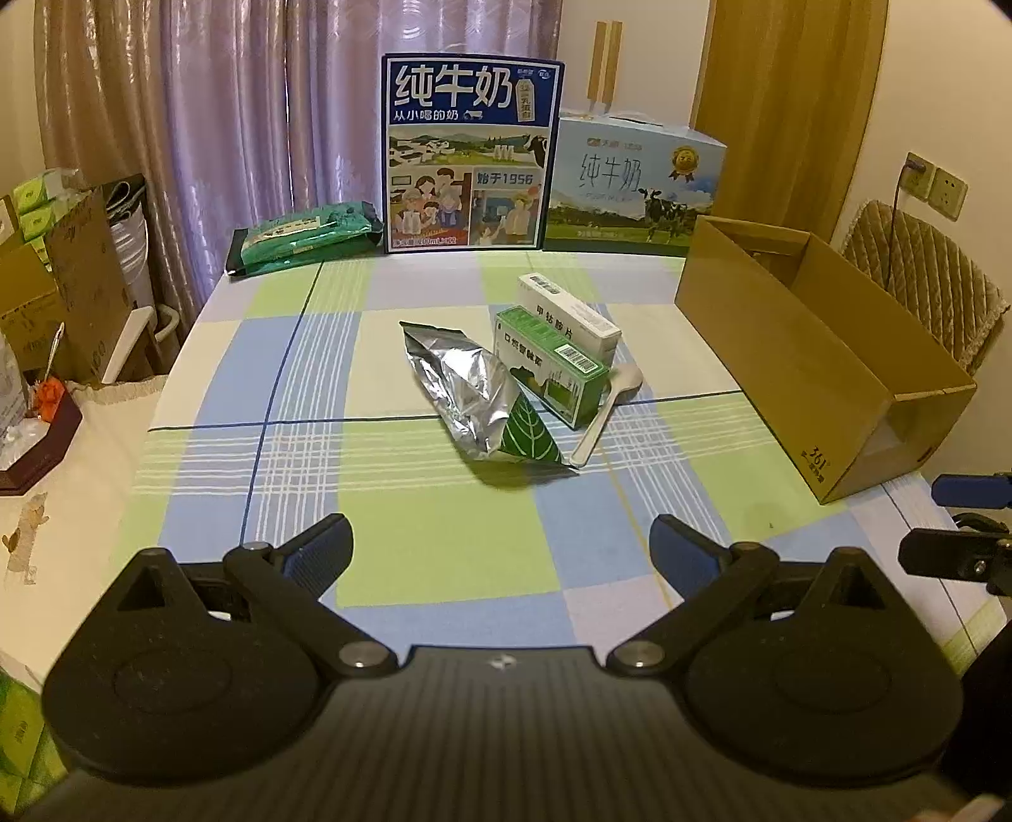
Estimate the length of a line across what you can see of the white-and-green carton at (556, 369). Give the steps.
Real span ≈ 12.1 cm
Edge pixels: (496, 318), (598, 405)
Span in pixels = sqrt((598 - 496)^2 + (405 - 318)^2) = 134 px
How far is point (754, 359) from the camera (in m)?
0.439
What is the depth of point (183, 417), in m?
0.367
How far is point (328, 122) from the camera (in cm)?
118.3
